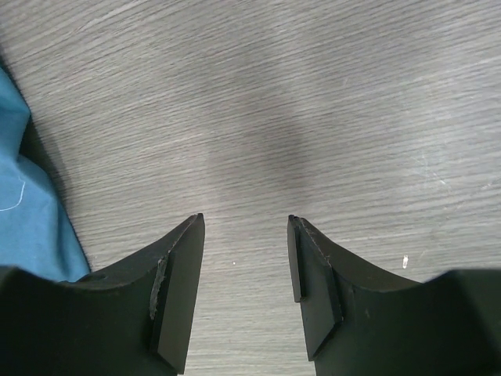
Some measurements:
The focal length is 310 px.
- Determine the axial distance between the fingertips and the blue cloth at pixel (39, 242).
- About 0.037m
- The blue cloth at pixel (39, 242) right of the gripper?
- No
